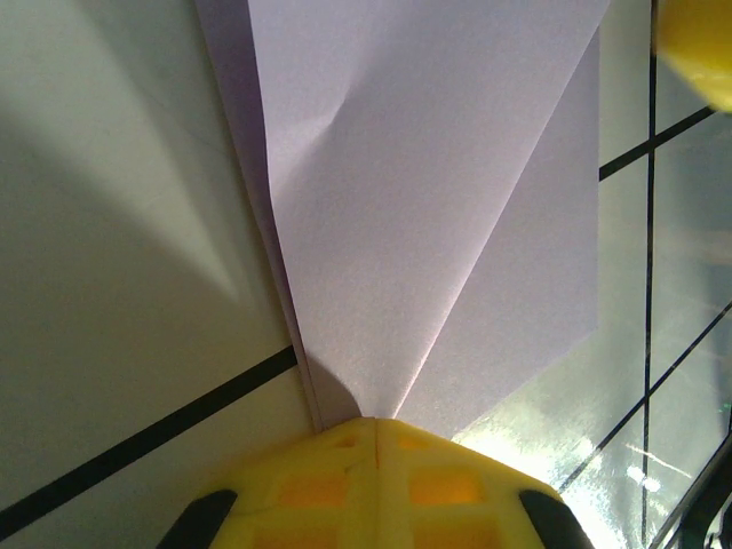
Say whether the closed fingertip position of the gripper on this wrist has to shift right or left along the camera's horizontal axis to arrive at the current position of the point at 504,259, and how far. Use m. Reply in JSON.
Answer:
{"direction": "right", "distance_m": 0.032}

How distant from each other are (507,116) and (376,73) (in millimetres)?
35

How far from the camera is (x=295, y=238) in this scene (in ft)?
0.247

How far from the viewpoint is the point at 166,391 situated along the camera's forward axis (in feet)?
0.226

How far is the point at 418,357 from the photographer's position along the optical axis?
3.87 inches

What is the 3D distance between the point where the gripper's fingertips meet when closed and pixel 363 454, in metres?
0.020

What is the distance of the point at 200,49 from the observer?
0.061m

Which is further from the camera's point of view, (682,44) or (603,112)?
(603,112)

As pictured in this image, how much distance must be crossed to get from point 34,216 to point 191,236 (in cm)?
1.9

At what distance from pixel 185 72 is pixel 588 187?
4.15 inches

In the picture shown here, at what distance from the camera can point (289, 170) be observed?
7.2 centimetres

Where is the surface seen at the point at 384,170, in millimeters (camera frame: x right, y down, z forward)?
(4, -19, 82)

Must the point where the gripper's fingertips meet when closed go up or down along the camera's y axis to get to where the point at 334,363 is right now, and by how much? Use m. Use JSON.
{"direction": "up", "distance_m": 0.018}

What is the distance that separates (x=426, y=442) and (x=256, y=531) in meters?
0.033

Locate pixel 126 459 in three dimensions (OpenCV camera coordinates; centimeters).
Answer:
(-3.6, 2.7, 6.8)

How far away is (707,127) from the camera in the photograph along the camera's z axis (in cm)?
15.8

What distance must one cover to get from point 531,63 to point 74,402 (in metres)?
0.106

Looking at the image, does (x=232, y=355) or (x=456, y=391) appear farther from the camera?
(x=456, y=391)

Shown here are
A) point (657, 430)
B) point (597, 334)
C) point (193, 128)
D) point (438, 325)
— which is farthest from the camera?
point (657, 430)

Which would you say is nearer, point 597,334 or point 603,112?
point 603,112

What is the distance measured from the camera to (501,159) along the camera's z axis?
9.9 cm

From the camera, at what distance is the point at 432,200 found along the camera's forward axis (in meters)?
0.090

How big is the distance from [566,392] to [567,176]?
2.66 inches

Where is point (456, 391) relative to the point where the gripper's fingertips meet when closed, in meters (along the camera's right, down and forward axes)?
(0.021, -0.007, 0.015)

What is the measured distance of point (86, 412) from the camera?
0.063 meters

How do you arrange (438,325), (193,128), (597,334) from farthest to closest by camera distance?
(597,334)
(438,325)
(193,128)

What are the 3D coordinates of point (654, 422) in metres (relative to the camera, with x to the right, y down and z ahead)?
(0.124, 0.062, 0.191)
